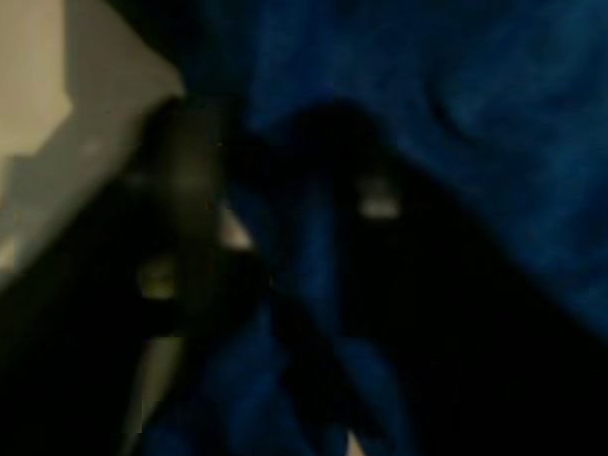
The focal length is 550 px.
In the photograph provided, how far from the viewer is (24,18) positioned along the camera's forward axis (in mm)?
119

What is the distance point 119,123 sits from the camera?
12.3 cm

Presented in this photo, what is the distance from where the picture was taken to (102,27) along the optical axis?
4.59 inches

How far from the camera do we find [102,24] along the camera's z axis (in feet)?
0.382

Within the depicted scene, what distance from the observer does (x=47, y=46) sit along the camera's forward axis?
12.0cm

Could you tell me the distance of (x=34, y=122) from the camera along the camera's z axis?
0.126 m

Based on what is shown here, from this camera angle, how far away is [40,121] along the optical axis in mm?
125

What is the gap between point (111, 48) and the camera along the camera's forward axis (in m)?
0.118

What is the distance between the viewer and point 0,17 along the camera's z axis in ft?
0.391
